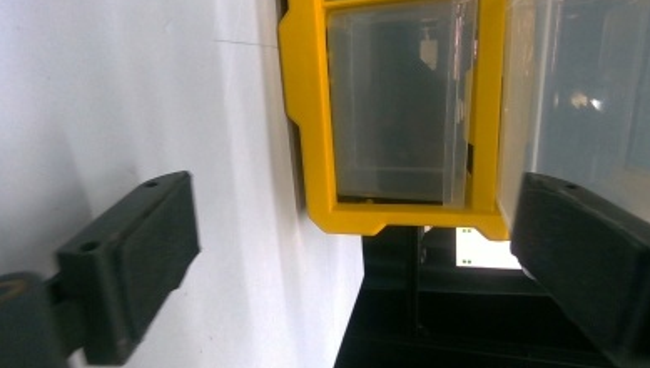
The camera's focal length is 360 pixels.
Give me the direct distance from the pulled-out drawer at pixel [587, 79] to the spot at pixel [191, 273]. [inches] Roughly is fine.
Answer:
8
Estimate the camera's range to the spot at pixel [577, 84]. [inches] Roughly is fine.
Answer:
7
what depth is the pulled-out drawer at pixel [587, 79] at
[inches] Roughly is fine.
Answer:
7
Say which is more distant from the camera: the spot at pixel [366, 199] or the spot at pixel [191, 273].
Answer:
spot at pixel [366, 199]
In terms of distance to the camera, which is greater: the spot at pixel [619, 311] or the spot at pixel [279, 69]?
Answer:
spot at pixel [279, 69]
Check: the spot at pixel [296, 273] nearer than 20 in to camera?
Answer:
yep
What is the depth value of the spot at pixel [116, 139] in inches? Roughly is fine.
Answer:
4
